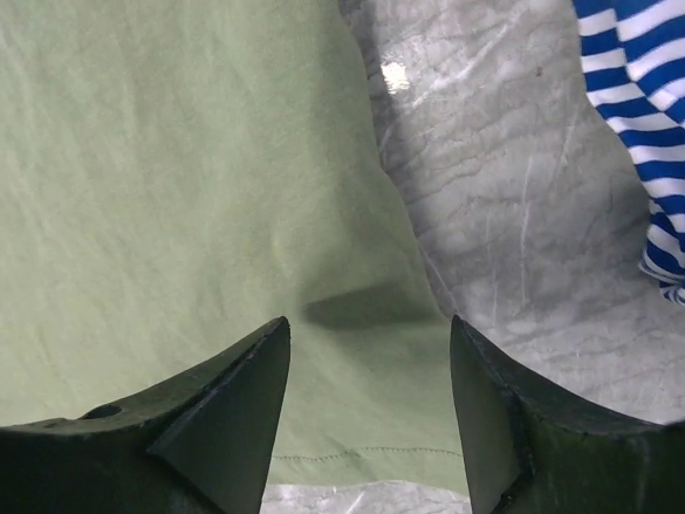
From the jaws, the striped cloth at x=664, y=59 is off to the right as seen in the photo.
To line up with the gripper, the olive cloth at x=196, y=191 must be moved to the right in this image.
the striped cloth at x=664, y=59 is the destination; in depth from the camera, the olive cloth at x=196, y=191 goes closer
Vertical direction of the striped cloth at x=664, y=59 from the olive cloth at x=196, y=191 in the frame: up
